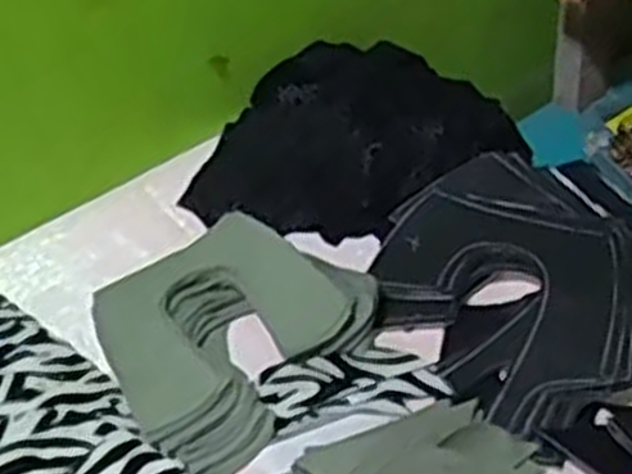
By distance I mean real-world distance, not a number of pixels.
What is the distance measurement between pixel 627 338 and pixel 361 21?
16.14 inches

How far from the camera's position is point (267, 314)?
74.6 centimetres

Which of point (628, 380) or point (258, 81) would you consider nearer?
point (628, 380)

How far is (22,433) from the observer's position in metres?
0.70

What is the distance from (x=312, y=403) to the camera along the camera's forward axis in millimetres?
702

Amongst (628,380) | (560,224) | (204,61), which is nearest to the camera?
(628,380)

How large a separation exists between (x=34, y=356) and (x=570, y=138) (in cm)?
61.7

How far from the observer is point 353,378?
28.11 inches

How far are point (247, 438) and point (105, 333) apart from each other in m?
0.13

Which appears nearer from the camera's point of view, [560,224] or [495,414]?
[495,414]

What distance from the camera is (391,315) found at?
0.75 meters

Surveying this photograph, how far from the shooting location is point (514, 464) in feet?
2.13

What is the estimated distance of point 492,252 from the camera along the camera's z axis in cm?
75.2

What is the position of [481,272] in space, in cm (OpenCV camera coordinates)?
(12.1, 2.7, 75.0)

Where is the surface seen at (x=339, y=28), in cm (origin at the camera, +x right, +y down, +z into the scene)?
(2.2, -18.8, 92.9)

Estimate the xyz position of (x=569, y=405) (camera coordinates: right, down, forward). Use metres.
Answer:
(0.166, 0.111, 0.668)

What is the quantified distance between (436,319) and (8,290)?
31.4 cm

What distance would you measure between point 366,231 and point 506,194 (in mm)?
113

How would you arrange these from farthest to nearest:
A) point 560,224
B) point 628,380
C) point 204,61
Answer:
point 204,61 → point 560,224 → point 628,380

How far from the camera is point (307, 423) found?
2.279 feet

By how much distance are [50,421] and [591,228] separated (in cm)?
38.6

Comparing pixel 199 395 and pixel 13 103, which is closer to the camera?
pixel 199 395

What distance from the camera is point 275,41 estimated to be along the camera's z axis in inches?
35.13
